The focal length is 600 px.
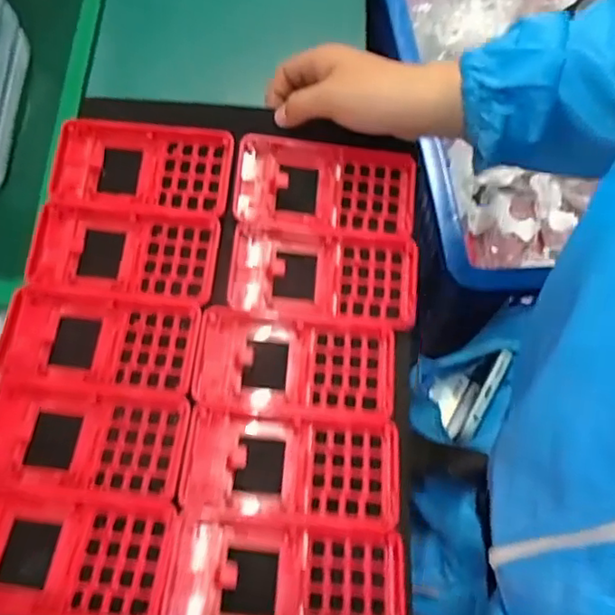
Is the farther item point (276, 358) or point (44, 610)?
point (276, 358)

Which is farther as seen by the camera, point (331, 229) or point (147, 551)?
point (331, 229)

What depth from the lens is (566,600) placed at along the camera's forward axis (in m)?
0.208

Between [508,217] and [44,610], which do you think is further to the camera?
[508,217]

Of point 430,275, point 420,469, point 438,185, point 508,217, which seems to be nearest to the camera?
point 420,469

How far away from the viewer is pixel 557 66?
1.129ft

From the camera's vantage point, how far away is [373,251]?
41.2cm

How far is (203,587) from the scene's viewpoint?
1.029ft

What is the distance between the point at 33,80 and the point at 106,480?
45.6cm

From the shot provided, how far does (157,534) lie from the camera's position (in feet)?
1.085

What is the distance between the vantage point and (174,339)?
0.388 metres

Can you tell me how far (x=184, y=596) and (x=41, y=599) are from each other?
7.7 centimetres

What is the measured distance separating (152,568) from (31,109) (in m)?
0.490

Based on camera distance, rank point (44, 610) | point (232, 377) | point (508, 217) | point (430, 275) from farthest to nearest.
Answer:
point (430, 275), point (508, 217), point (232, 377), point (44, 610)

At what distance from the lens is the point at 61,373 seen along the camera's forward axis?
0.373 meters

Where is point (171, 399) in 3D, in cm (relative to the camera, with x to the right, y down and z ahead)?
(-8.3, 5.6, 36.5)

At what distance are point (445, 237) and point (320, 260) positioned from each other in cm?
15.7

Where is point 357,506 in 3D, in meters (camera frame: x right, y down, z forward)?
(0.029, 0.115, 0.348)

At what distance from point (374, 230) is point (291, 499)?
0.187 m

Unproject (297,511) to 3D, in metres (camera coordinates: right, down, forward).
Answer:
(-0.006, 0.116, 0.342)

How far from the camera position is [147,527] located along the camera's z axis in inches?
13.14

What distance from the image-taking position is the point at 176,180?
0.417 m

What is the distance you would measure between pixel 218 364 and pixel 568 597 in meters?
0.239
